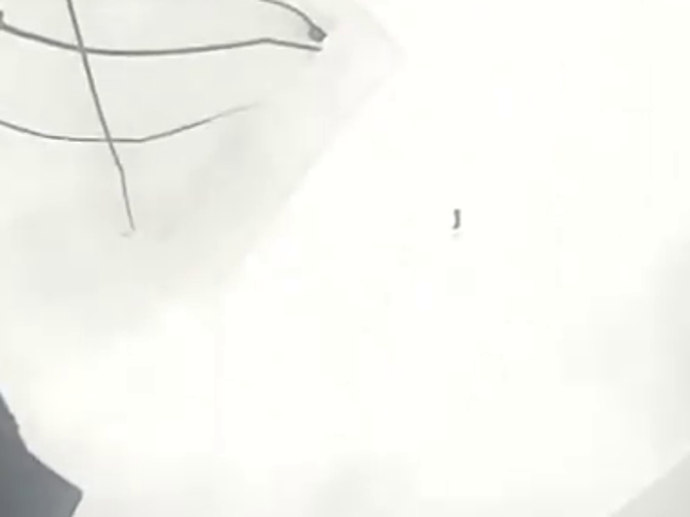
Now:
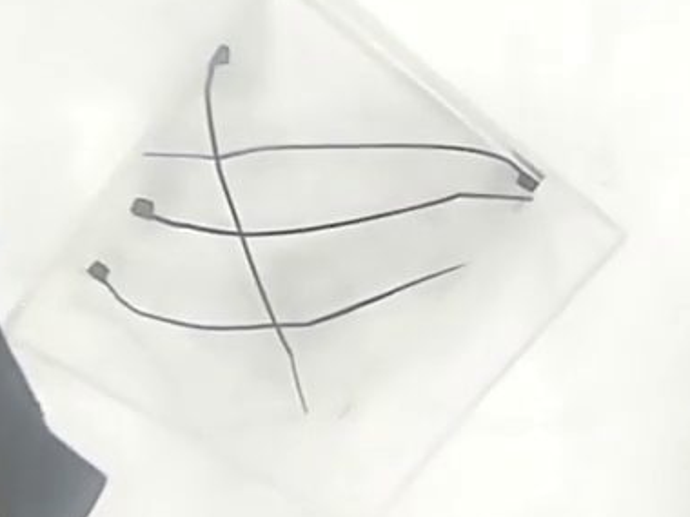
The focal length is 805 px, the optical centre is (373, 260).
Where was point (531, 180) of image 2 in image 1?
[320, 33]
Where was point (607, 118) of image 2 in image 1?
out of view
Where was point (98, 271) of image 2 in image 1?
out of view
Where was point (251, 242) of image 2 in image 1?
[91, 58]
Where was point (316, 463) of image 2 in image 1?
[141, 272]
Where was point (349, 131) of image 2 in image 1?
out of view
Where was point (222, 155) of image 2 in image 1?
out of view
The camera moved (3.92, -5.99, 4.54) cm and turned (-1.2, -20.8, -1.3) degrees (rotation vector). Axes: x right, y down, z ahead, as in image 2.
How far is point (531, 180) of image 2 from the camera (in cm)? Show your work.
Same point in image 1: (320, 33)
Lens distortion: small
Corrected for the turn = (320, 33) rotated by (1.2, 20.8, 1.3) degrees = (626, 6)
Shift in y = 6 - 180 = -174 px
Pixels from centre = 6 - 260 = -254 px
Depth = (focal length * move down - pixels from centre * move ahead) / shift = (805 * (-5.99) - (-254) * 4.54) / (-174) = (-4821.95 - (-1153.16)) / (-174) = -3668.79 / (-174) = 21.1 cm
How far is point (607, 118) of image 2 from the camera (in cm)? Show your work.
Same point in image 1: out of view, so can't triangulate
Depth by eye ≈ 20.7 cm
